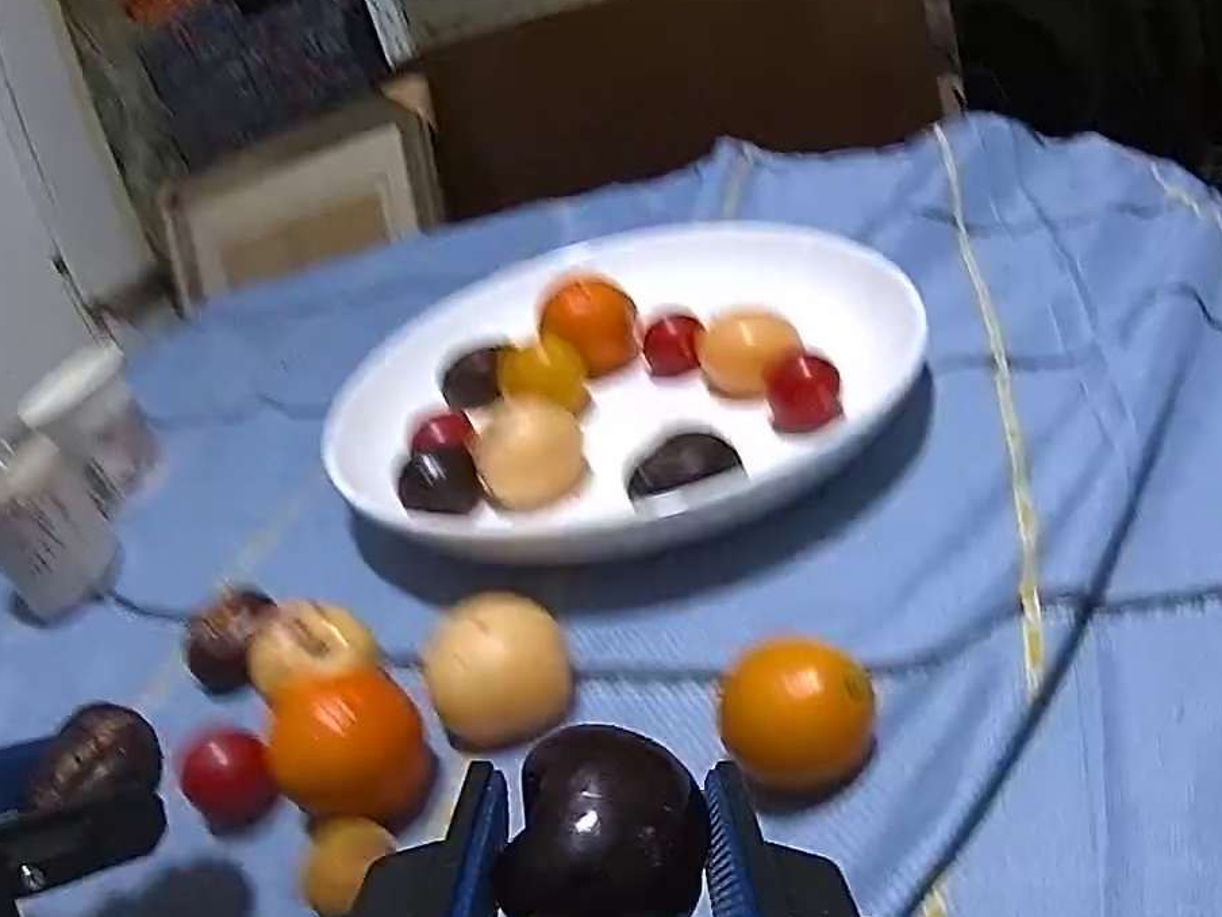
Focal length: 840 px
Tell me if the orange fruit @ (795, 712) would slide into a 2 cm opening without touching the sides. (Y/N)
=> N
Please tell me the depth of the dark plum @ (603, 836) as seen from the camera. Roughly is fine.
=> Estimated at 11 cm.
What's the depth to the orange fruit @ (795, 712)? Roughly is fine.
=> Looks like 18 cm.
